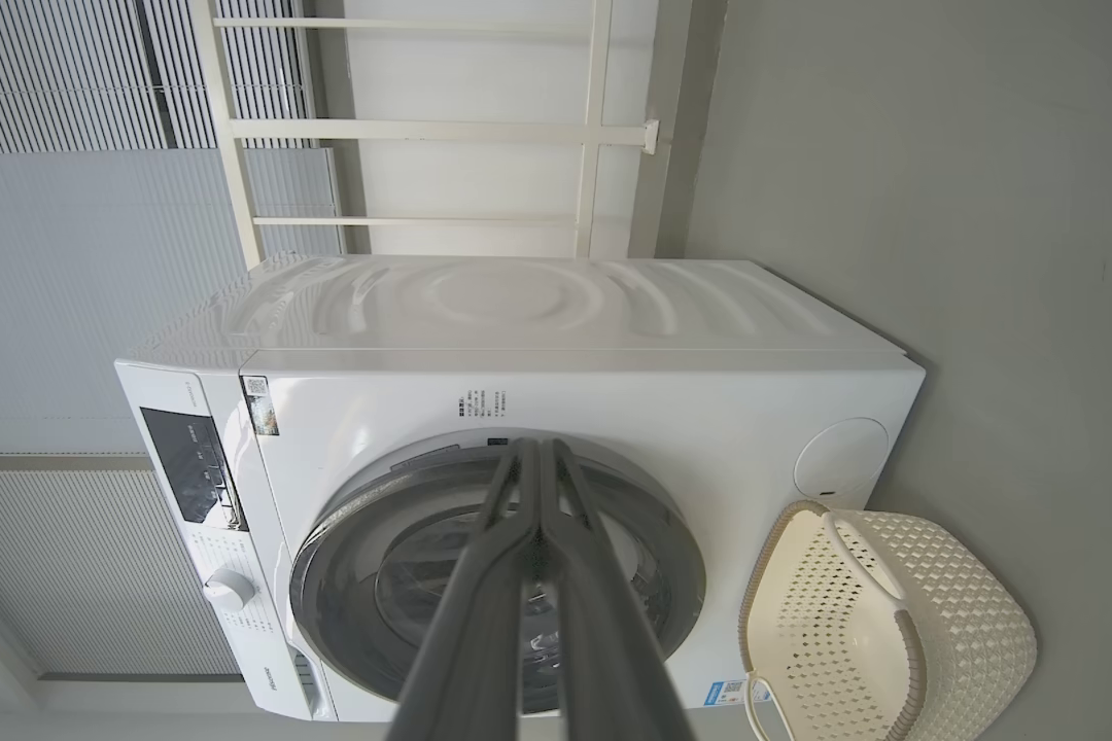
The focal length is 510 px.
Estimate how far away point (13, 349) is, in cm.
135.5
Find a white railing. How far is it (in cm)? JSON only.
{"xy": [590, 135], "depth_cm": 103.1}
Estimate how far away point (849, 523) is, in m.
0.459
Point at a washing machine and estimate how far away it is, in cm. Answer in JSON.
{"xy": [339, 392], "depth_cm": 46.4}
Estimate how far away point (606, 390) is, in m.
0.470
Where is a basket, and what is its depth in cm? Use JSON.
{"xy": [869, 624], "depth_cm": 59.7}
